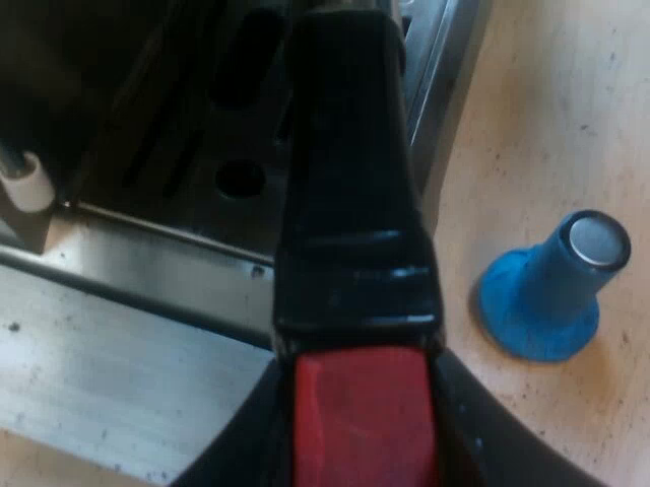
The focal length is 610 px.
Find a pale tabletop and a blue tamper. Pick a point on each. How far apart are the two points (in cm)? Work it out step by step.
Pale tabletop: pixel (569, 113), depth ≈ 31.9 cm
Blue tamper: pixel (548, 294), depth ≈ 23.0 cm
Gap across the image ≈ 9.8 cm
Depth gap = 31.9 - 23.0 = 8.9 cm
Distance = √(gap across the image² + depth gap²) = √(9.8² + 8.9²) = 13.2 cm
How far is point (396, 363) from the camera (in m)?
0.091
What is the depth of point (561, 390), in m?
0.259
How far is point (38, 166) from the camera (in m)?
0.190
